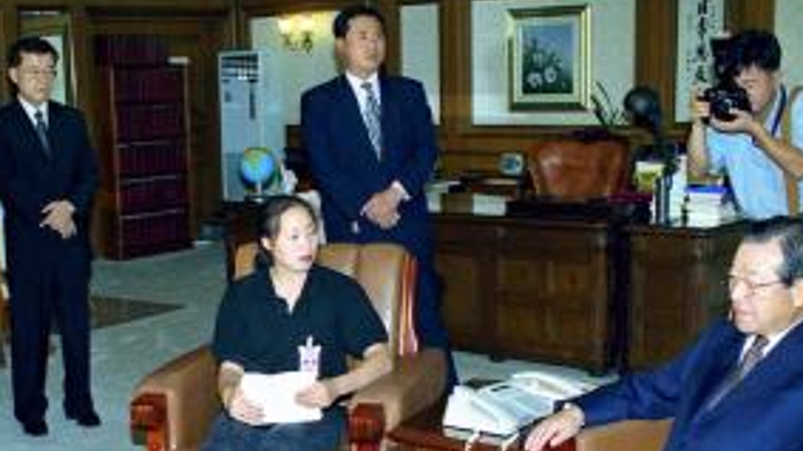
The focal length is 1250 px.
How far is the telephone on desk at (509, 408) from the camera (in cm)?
335.5
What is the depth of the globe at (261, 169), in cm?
736.7
